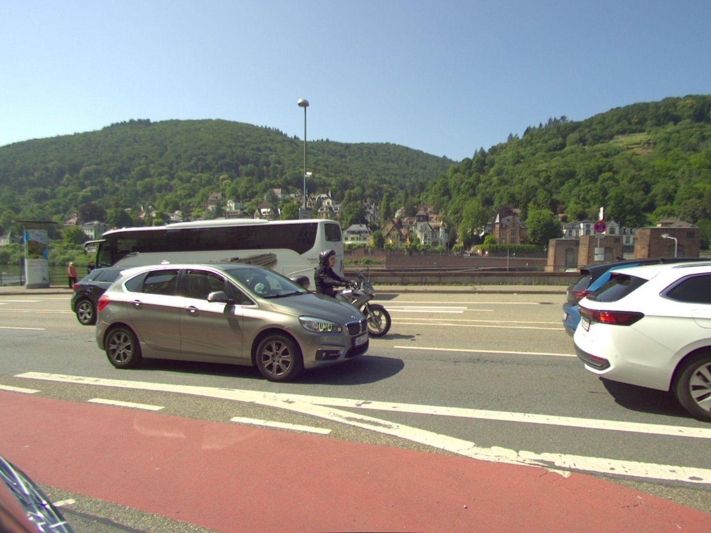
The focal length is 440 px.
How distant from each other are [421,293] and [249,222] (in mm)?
8673

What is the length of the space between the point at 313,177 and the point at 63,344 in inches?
691

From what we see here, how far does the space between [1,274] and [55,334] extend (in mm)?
28980

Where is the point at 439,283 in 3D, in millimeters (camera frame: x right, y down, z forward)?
(4521, 863, 23586)

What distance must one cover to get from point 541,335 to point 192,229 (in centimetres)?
1746

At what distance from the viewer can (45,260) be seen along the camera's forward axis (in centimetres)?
2980

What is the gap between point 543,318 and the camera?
39.6 ft

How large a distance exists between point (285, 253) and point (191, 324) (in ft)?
45.7

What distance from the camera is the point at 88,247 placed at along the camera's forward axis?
23.3 m

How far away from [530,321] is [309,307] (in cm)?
747

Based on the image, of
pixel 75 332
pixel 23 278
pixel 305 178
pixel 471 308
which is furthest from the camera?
pixel 23 278

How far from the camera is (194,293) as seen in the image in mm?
6897

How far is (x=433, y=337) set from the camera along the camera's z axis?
29.3ft

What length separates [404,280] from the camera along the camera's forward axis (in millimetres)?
24089

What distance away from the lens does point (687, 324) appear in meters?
3.99

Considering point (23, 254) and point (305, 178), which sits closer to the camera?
point (305, 178)

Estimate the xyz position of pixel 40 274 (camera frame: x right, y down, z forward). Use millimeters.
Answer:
(-20307, 507, 29561)

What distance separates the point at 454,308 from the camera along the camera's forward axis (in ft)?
51.9

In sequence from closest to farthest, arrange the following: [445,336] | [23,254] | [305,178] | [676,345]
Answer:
[676,345]
[445,336]
[305,178]
[23,254]

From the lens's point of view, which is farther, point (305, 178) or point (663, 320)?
point (305, 178)

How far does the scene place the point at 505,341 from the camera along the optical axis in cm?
843

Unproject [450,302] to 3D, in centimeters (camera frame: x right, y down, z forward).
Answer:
(400, 145, 1843)
